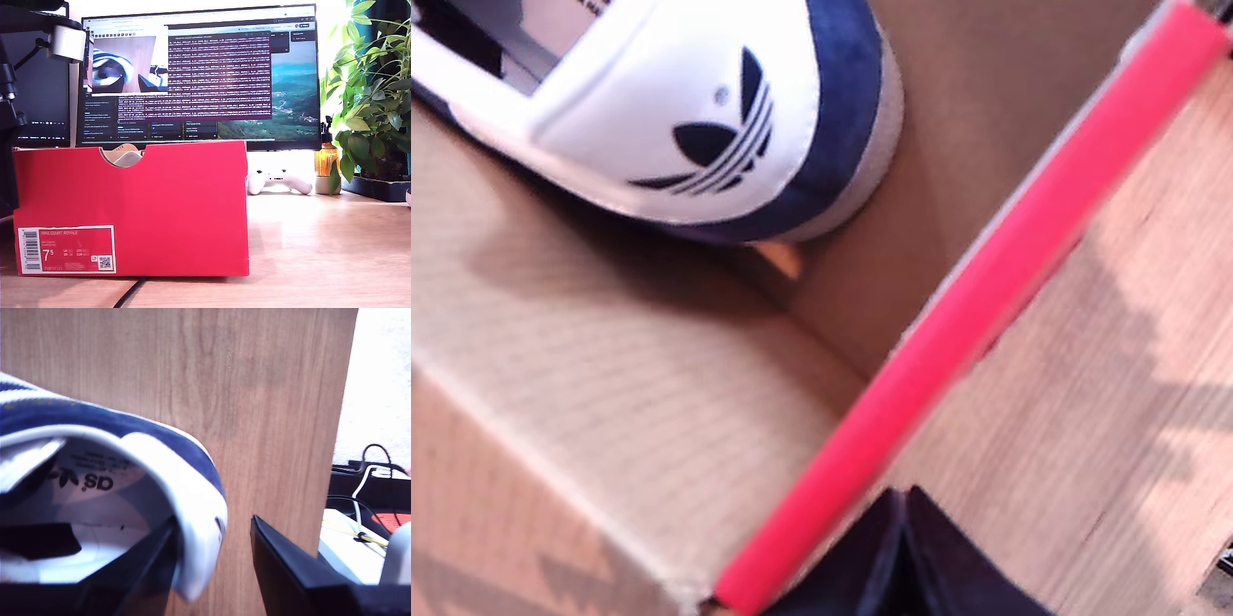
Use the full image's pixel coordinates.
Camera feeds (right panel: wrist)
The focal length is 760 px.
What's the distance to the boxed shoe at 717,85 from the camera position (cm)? The camera is 12.8 cm from the boxed shoe at 717,85.
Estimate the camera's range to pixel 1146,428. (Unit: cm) It's 17.7 cm away.
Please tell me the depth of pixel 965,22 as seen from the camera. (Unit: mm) Depth: 182 mm.
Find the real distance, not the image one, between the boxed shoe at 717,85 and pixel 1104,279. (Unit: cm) Around 10.2 cm, point to point.
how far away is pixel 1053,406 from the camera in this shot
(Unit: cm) 18.3 cm from the camera.
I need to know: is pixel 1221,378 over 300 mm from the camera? Nope
